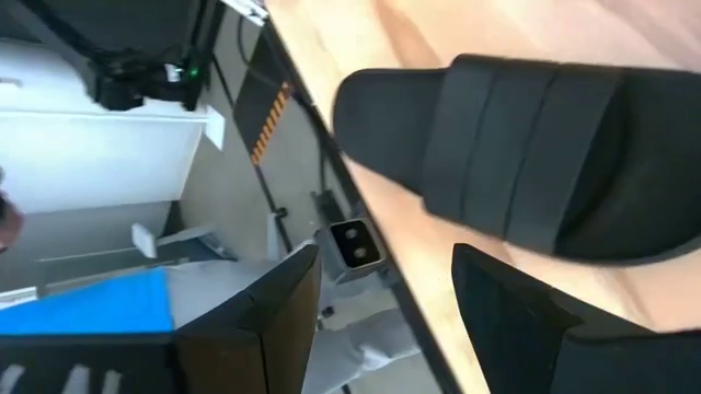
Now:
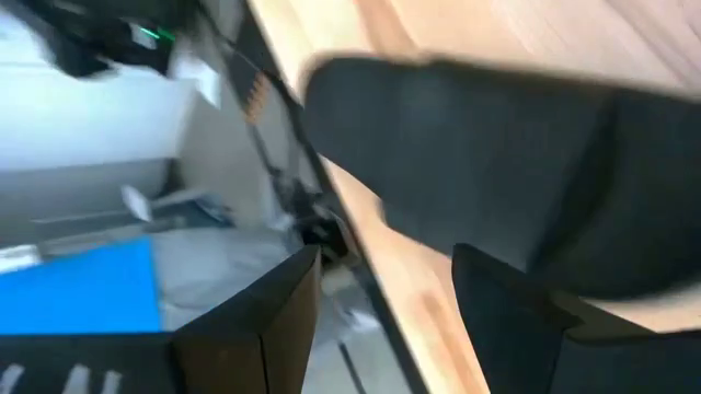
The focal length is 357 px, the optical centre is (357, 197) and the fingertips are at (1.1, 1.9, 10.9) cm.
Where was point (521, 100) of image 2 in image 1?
[546, 81]
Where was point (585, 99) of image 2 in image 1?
[601, 76]
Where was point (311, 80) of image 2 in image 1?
[339, 91]
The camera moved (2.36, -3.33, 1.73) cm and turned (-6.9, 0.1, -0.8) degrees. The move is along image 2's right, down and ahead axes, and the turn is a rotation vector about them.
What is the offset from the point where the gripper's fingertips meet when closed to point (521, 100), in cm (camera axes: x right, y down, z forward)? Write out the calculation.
In image 1: (546, 81)
Lens distortion: small
Corrected for the turn = (546, 81) rotated by (6.9, -0.1, 0.8) degrees = (556, 34)
Shift in y = 34 - 100 = -66 px
Pixels from centre = 34 - 197 = -163 px
Depth = (focal length · move down - pixels from centre · move ahead) / shift = (357 · (-3.33) - (-163) · 1.73) / (-66) = (-1188.81 - (-281.99)) / (-66) = -906.82 / (-66) = 13.7 cm
Right of the camera = (x - centre x) · depth / focal length = (521 - 357) · 13.7 / 357 = 6.3 cm
Down from the camera = (y - centre y) · depth / focal length = (100 - 197) · 13.7 / 357 = -3.7 cm
Offset = (right, down, depth) - fingertips = (6.3, -3.7, 13.7) - (1.1, 1.9, 10.9) = (5.2, -5.6, 2.8) cm
Between the fingers? no
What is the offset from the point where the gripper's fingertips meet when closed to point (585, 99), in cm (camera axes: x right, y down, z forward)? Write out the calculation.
In image 1: (601, 76)
Lens distortion: small
Corrected for the turn = (601, 76) rotated by (6.9, -0.1, 0.8) degrees = (614, 30)
Shift in y = 30 - 99 = -69 px
Pixels from centre = 30 - 197 = -167 px
Depth = (focal length · move down - pixels from centre · move ahead) / shift = (357 · (-3.33) - (-167) · 1.73) / (-69) = (-1188.81 - (-288.91)) / (-69) = -899.9 / (-69) = 13.0 cm
Right of the camera ≈ 8.4 cm
Down from the camera ≈ -3.7 cm
Offset = (right, down, depth) - fingertips = (8.4, -3.7, 13.0) - (1.1, 1.9, 10.9) = (7.3, -5.6, 2.1) cm
Between the fingers? no
